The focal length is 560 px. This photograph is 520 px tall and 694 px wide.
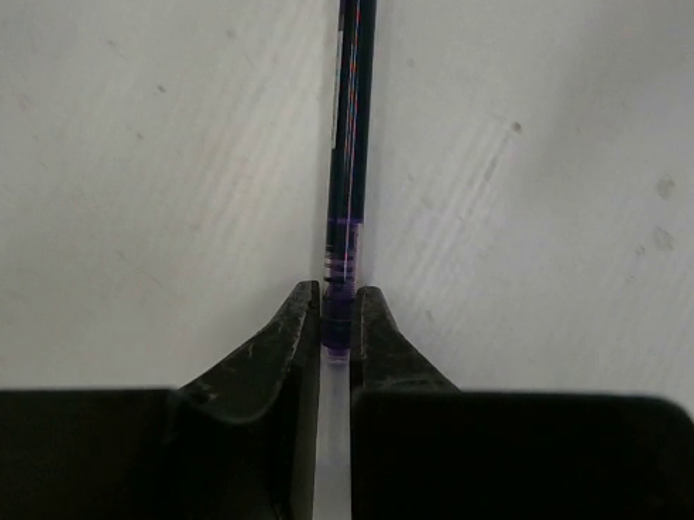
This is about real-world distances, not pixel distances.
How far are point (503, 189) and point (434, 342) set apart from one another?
0.048 meters

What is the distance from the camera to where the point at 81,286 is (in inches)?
5.97

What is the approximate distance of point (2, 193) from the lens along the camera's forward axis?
0.148 m

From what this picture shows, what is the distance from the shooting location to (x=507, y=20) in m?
0.150

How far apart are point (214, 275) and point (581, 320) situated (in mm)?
105

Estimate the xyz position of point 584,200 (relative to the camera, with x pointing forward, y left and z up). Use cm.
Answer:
(15.7, -6.8, 1.7)

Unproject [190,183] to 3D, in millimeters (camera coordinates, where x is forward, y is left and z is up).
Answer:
(150, 42, 21)

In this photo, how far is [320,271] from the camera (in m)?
0.155

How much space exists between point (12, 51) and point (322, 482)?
0.143 meters

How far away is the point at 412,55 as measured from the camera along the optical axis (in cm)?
15.0

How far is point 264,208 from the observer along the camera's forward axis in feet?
0.499

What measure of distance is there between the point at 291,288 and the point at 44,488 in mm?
123

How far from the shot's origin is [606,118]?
0.155 metres

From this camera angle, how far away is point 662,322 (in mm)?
162

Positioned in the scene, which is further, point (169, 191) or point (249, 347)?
point (169, 191)
